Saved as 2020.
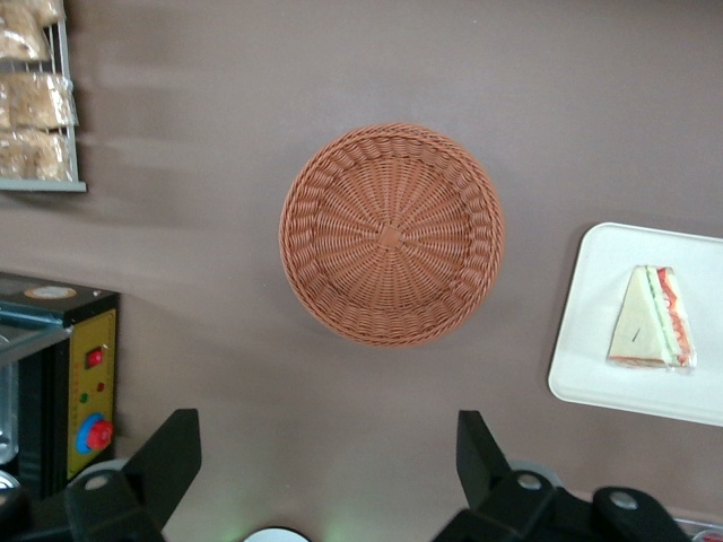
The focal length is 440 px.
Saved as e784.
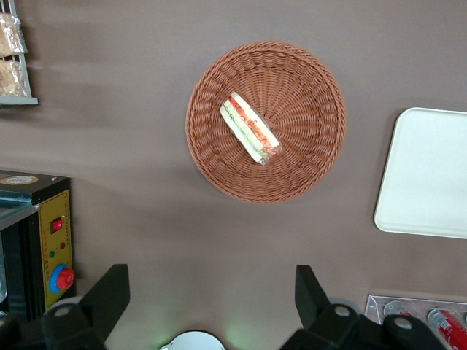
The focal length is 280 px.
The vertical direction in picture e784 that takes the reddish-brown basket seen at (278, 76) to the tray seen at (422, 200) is down.
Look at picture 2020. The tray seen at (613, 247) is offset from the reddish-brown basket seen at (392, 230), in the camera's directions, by 308 millimeters right, 24 millimeters down and 6 millimeters back.
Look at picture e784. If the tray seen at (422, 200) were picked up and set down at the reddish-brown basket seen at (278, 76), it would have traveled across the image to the left.
